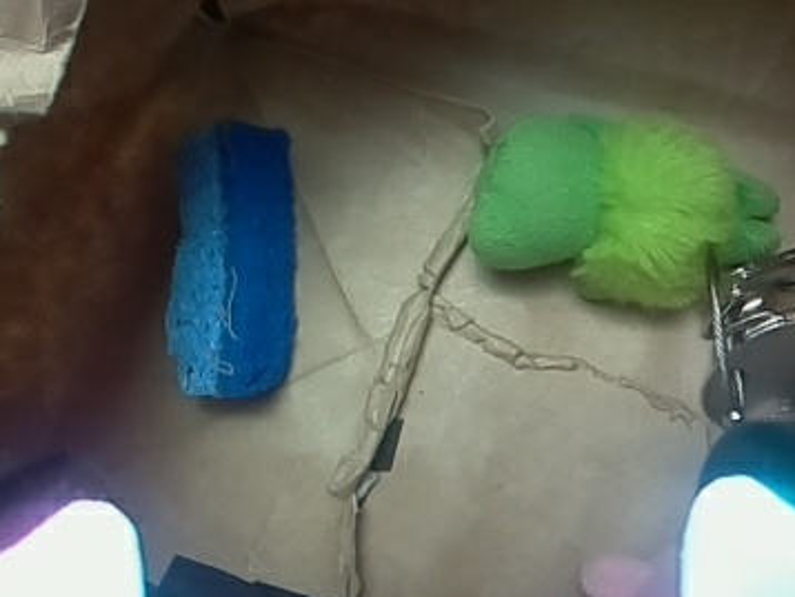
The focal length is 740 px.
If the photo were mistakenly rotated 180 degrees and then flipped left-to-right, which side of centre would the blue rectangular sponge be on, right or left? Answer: left
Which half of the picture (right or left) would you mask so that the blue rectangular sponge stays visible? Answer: right
